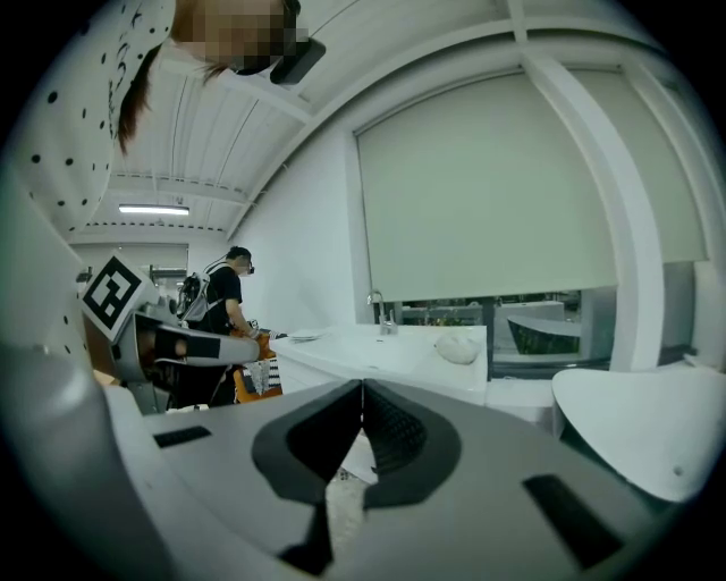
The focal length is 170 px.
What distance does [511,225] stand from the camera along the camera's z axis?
718 millimetres

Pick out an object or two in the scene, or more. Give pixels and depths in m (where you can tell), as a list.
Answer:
- cabinet (387, 353): 0.691 m
- tub (646, 432)

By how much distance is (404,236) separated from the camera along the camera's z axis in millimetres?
1107

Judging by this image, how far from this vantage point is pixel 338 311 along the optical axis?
1.25 m

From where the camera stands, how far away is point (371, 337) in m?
0.96

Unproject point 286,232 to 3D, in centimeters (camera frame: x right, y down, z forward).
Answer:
(-85.5, -64.0, 171.7)

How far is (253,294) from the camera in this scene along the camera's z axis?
242.6 centimetres

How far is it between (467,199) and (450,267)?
421 mm

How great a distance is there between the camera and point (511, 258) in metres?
0.73

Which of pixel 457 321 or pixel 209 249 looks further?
pixel 209 249

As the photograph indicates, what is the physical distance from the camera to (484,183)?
0.77m

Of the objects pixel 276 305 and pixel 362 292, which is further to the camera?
pixel 276 305

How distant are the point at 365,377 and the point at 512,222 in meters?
1.03

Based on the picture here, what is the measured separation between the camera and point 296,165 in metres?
1.63

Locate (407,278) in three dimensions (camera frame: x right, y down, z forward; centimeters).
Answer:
(28.4, -8.0, 110.8)

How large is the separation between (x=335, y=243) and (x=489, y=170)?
3.710 ft

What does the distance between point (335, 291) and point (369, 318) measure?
0.33 meters

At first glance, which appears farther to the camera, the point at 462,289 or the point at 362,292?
the point at 362,292
